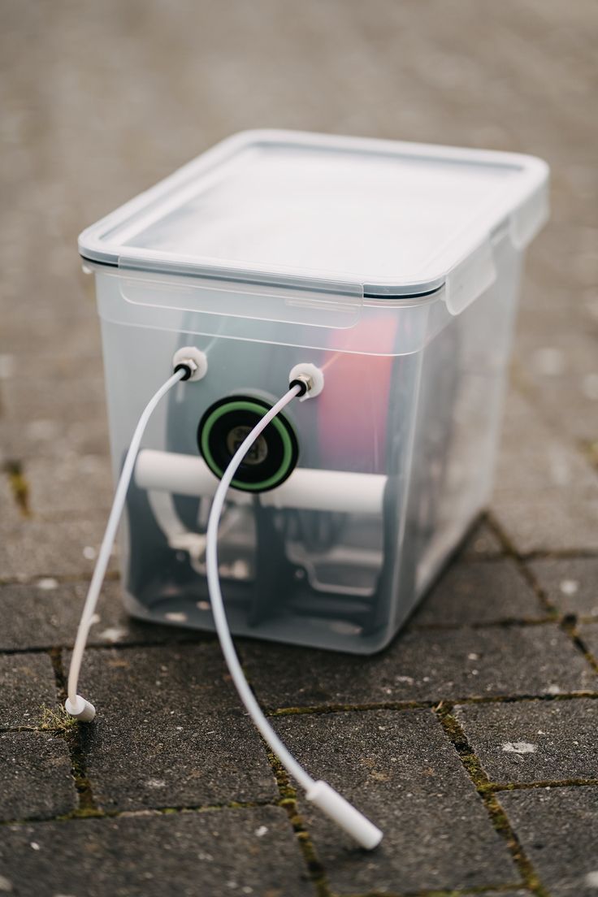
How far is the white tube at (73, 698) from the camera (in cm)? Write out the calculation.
Endpoints: (168, 378), (75, 719)
True span ≈ 16.8 cm
Apparent span = √((168 − 75)² + (719 − 378)²) = 353 px
Focal length ≈ 2220 px
Depth = focal length × true span ÷ apparent span = 2220 × 16.8 ÷ 353 = 105.7 cm
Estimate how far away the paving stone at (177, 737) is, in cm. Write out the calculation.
Endpoints: (85, 751), (264, 751)
True span ≈ 8.6 cm
Apparent span = 264 − 85 = 179 px
Depth = focal length × true span ÷ apparent span = 2220 × 8.6 ÷ 179 = 106.7 cm
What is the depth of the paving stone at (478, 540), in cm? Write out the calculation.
Endpoints: (484, 515), (484, 559)
True span ≈ 2.5 cm
Apparent span = 559 − 515 = 44 px
Depth = focal length × true span ÷ apparent span = 2220 × 2.5 ÷ 44 = 126.1 cm
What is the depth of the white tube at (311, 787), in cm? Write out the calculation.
Endpoints: (290, 385), (372, 850)
True span ≈ 21.0 cm
Apparent span = √((372 − 290)² + (850 − 385)²) = 472 px
Depth = focal length × true span ÷ apparent span = 2220 × 21.0 ÷ 472 = 98.8 cm
